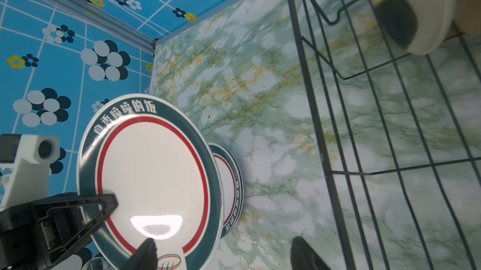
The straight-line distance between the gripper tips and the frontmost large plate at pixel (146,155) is 131 mm.
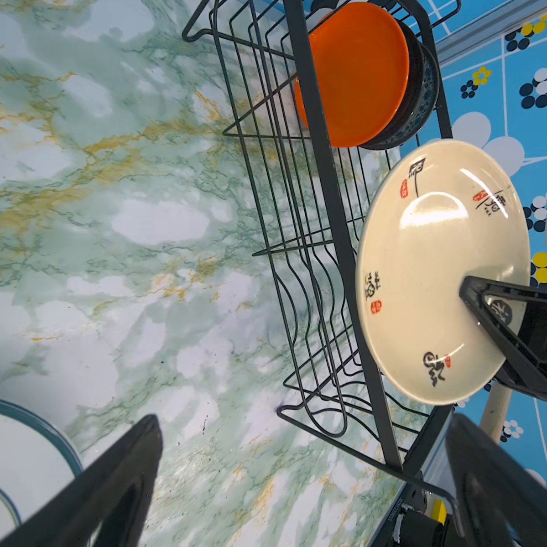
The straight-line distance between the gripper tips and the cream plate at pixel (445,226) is 179 mm.
